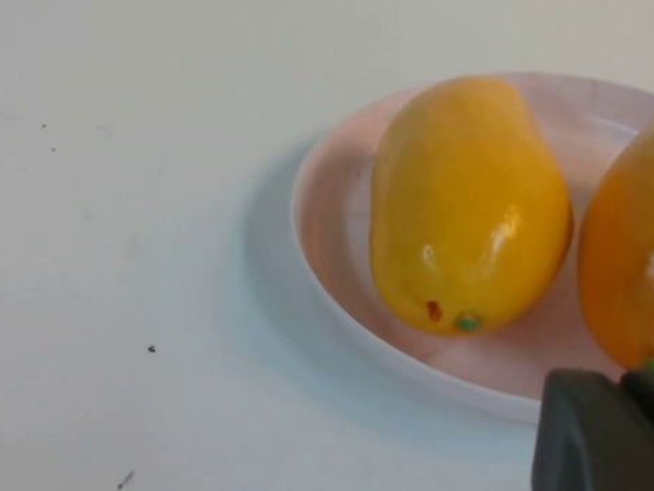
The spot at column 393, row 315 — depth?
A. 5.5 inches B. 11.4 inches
B.

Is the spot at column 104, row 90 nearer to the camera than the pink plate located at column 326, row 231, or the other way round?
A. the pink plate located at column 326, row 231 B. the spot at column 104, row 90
A.

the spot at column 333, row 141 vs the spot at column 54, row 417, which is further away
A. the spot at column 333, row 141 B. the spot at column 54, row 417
A.

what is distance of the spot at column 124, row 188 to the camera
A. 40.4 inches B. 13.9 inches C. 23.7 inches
B.

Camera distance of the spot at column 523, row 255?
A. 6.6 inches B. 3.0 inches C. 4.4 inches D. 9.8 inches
D.

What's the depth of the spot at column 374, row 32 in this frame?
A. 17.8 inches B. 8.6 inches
A.

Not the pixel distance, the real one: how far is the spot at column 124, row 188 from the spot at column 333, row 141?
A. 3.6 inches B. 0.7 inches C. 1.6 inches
A.

